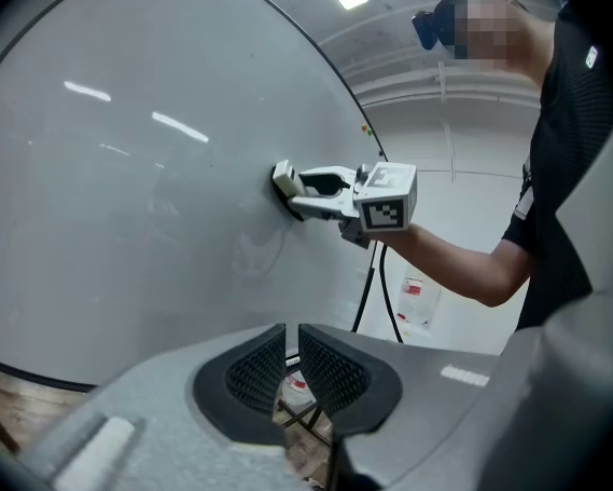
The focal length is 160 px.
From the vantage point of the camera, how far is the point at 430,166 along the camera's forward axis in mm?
1269

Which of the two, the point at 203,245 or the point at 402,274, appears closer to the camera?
the point at 203,245

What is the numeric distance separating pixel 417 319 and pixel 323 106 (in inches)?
49.60

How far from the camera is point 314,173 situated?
290mm

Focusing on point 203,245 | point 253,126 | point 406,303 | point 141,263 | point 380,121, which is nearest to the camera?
point 141,263

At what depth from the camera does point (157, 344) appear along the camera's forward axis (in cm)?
16.3

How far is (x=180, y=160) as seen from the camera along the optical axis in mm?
166

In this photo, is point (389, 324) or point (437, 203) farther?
point (437, 203)

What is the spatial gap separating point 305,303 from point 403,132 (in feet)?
6.77

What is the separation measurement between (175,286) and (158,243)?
6.5cm

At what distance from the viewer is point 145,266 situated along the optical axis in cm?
15.2

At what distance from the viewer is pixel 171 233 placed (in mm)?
174

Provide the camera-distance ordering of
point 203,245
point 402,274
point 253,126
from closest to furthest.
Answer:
point 203,245 < point 253,126 < point 402,274

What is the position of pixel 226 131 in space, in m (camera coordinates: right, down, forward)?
(-0.121, -0.179, 0.205)

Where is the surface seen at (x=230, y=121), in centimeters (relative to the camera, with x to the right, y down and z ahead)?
(-11.7, -19.8, 20.4)

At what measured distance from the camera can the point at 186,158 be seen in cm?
17.2

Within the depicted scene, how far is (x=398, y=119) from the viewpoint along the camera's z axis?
1.52 meters

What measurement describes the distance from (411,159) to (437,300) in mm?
1319

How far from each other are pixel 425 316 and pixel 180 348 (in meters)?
1.28

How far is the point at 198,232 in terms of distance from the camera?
0.663ft

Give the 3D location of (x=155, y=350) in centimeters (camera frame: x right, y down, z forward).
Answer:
(-22.4, 16.0, 16.0)

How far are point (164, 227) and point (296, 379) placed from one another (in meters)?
1.27

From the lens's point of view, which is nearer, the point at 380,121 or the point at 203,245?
the point at 203,245
